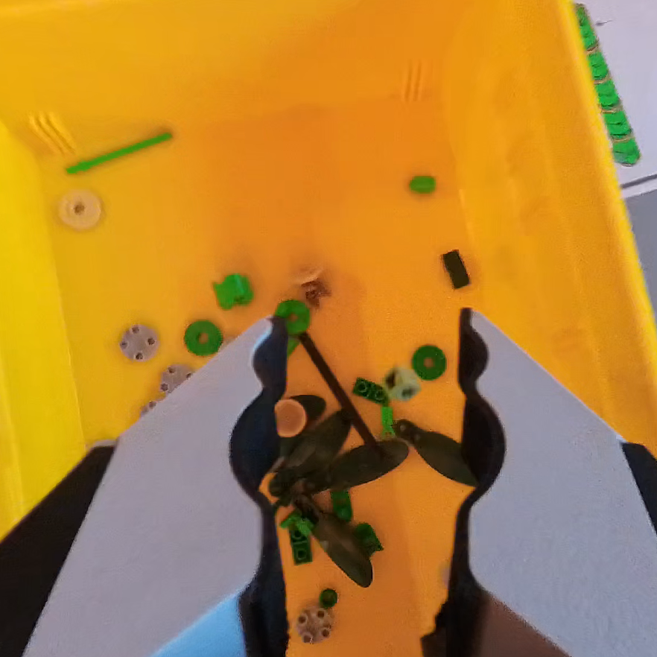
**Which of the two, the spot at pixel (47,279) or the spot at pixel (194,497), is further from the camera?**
spot at pixel (47,279)

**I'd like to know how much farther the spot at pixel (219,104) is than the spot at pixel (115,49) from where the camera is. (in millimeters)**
40

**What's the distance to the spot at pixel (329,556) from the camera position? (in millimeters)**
250

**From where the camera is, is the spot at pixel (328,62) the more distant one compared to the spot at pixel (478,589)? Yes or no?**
yes

